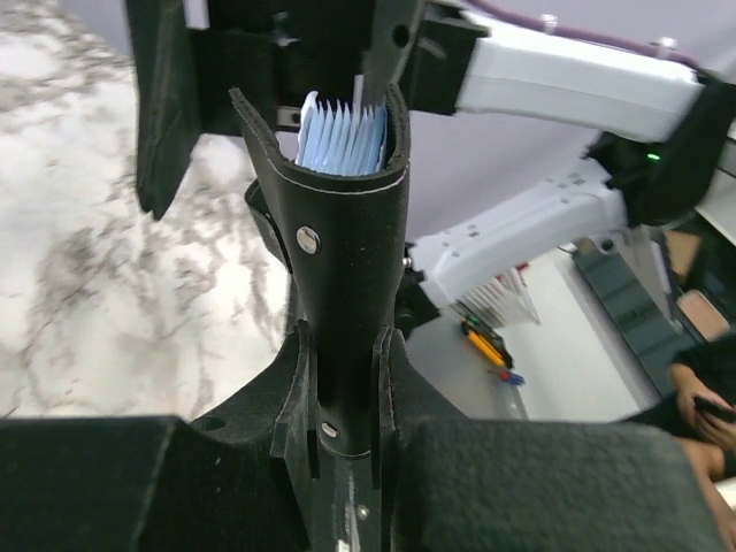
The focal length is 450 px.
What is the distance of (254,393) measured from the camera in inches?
3.46

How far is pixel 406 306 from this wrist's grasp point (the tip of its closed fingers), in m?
0.298

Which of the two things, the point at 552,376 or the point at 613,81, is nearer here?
the point at 613,81

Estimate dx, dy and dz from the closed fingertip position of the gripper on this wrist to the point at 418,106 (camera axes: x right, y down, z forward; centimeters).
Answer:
(3.7, -13.3, 14.5)

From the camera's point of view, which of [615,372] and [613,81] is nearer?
[613,81]

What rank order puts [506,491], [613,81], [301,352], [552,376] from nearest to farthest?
[506,491] → [301,352] → [613,81] → [552,376]

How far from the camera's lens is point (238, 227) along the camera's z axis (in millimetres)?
534

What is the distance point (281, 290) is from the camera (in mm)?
529

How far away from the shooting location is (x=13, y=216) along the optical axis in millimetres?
325

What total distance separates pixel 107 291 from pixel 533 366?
2550 mm

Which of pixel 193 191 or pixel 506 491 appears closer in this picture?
pixel 506 491

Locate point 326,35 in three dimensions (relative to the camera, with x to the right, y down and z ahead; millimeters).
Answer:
(-22, -116, 210)

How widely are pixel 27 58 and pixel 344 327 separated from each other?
50.3 cm

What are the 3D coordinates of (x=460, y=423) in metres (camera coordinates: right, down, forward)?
(0.007, 0.010, 0.033)

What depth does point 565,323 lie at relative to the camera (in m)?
2.593

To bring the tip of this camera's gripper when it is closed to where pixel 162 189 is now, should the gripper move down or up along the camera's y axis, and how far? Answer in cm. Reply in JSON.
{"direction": "up", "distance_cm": 5.6}

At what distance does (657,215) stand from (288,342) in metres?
0.385

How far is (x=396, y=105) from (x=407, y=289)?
33.5 centimetres

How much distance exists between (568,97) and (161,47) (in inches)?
10.66

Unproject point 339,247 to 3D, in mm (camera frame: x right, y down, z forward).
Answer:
(-7, -7, 98)

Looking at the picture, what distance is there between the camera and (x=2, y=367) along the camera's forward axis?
0.267 m

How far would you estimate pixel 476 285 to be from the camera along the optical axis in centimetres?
44.6

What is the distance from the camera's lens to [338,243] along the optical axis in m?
0.098

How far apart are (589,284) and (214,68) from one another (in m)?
2.780

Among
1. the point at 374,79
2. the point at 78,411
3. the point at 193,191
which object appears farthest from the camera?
the point at 193,191

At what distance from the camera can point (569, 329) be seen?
2.568m

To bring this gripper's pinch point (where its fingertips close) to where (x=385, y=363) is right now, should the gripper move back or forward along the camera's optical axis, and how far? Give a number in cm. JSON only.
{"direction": "back", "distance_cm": 4.4}
